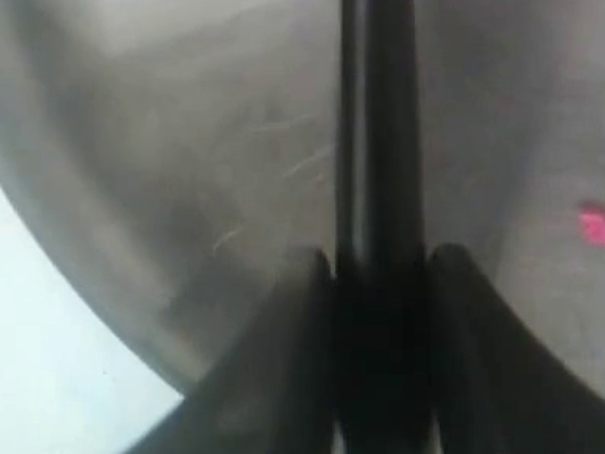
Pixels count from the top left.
nearer item, the spot at (x=431, y=415) vs the spot at (x=137, y=200) = The spot at (x=431, y=415)
d(the spot at (x=137, y=200), the spot at (x=431, y=415)) = 100 millimeters
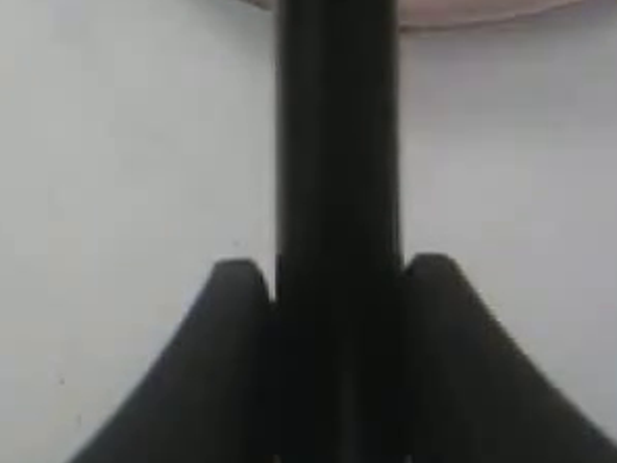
nearer item, the spot at (x=1, y=345) vs the spot at (x=415, y=426) = The spot at (x=415, y=426)
d(the spot at (x=261, y=422), the spot at (x=1, y=345)) = 249 millimeters
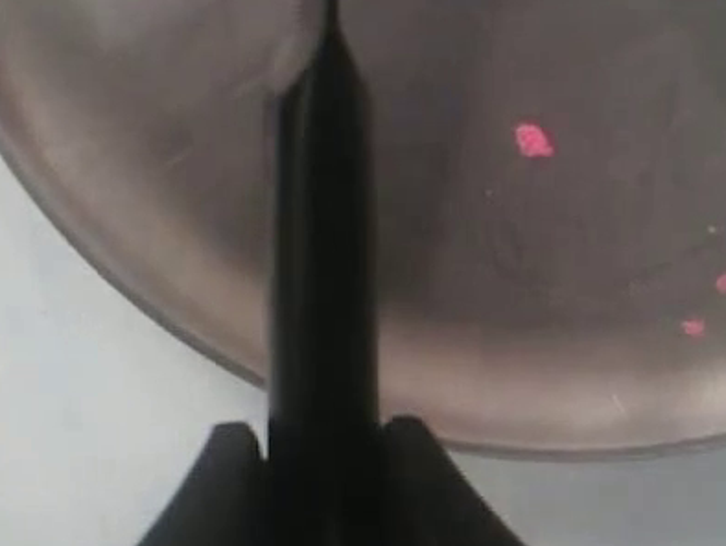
d(the spot at (x=419, y=331), the spot at (x=21, y=163)) = 93 millimeters
